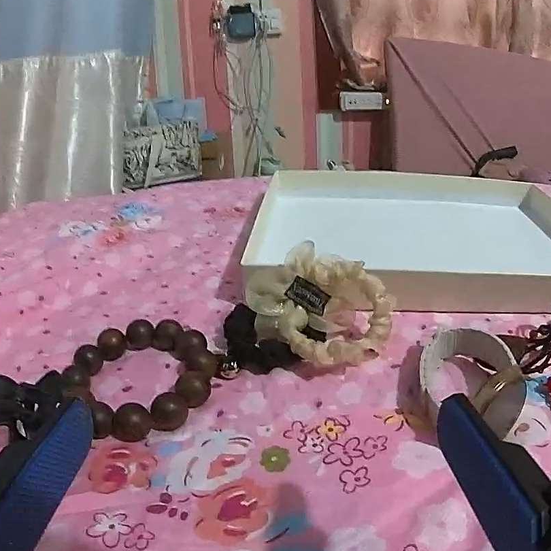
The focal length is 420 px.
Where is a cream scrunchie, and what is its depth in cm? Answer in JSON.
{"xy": [323, 308], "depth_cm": 24.9}
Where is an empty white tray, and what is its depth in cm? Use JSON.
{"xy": [433, 284], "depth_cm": 25.9}
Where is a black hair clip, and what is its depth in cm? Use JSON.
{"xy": [11, 404], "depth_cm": 16.0}
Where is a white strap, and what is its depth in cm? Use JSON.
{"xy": [474, 373], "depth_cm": 22.2}
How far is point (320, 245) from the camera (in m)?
0.379
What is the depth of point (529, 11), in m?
1.092
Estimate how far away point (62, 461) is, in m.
0.086
